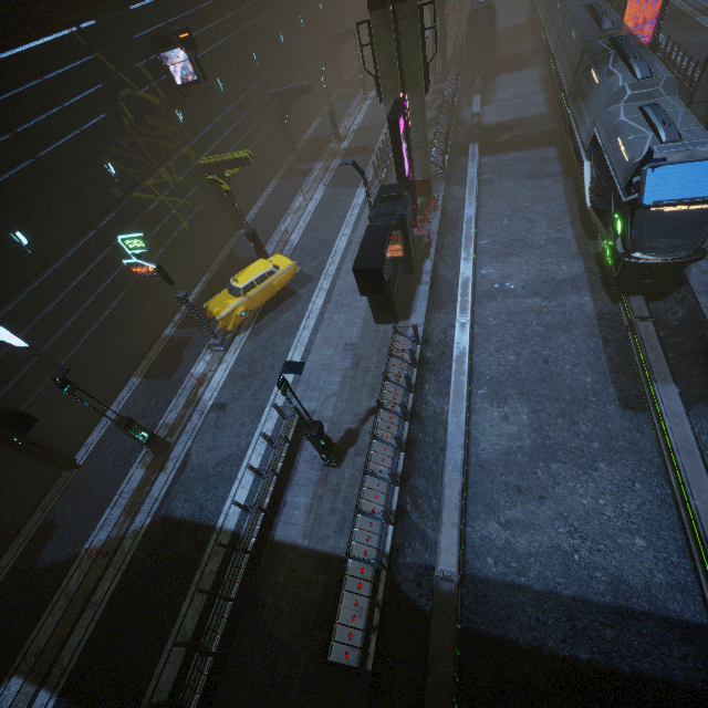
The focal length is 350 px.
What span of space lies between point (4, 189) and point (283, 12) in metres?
30.6

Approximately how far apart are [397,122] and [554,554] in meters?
17.7

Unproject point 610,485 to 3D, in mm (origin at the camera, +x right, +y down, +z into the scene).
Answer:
(8054, 4123, 11133)

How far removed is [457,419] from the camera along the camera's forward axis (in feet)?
42.5

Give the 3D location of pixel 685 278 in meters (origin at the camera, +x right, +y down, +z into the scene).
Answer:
(13.17, -3.01, 14.07)

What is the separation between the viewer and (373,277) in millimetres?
13391

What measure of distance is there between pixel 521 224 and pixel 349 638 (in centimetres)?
2084

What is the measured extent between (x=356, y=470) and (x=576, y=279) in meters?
13.6

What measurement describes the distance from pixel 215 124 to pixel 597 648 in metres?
31.2

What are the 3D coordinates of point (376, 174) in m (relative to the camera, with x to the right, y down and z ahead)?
(1.62, -12.82, 25.25)

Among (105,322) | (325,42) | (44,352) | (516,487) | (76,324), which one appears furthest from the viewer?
(325,42)

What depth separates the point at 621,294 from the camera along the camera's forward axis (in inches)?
601

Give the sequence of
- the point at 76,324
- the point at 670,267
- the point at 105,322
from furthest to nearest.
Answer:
the point at 105,322
the point at 76,324
the point at 670,267

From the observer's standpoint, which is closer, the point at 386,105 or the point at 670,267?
the point at 670,267

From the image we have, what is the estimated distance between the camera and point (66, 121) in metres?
15.2

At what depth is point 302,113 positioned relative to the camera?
116 feet

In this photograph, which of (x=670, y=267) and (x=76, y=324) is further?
(x=76, y=324)

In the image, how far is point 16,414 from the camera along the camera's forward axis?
1091 cm

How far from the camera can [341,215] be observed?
77.5 feet

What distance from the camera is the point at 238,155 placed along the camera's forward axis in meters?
21.2

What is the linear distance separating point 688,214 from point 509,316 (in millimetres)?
6961

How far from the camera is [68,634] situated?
36.9ft
